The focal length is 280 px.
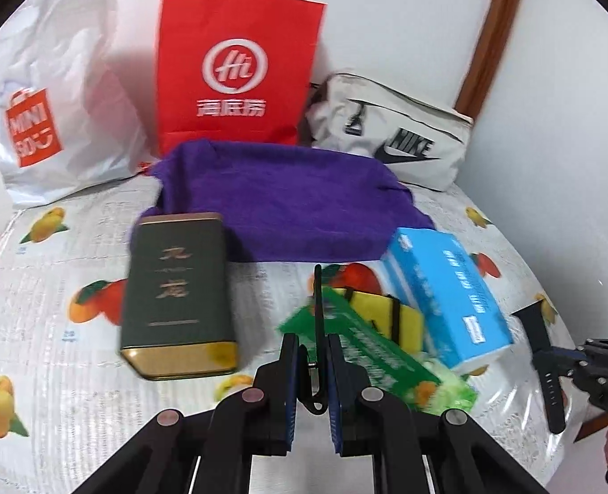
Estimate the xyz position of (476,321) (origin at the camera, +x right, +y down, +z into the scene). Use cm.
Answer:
(15.4, 6.3, 20.2)

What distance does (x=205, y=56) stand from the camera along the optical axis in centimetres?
29.0

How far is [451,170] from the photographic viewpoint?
49.6cm

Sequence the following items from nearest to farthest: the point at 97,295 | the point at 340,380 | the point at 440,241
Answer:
1. the point at 340,380
2. the point at 97,295
3. the point at 440,241

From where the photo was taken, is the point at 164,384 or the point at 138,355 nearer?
the point at 138,355

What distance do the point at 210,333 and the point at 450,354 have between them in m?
0.187

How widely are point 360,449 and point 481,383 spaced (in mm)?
244

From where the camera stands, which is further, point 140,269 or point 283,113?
point 283,113

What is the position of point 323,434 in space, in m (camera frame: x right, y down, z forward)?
(0.014, 0.138, 0.168)

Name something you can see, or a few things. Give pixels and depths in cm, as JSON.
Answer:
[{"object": "green pack", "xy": [368, 346], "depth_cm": 19.2}]

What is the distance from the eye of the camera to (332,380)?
0.088m

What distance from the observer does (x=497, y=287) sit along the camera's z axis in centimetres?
33.7

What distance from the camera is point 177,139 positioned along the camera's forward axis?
37.0 cm

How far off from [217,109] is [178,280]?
0.295 meters

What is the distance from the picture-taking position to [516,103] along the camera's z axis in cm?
46.8

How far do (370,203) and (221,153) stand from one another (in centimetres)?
23.7

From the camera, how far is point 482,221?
0.482m

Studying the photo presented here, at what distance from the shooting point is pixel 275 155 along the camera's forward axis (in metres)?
0.412
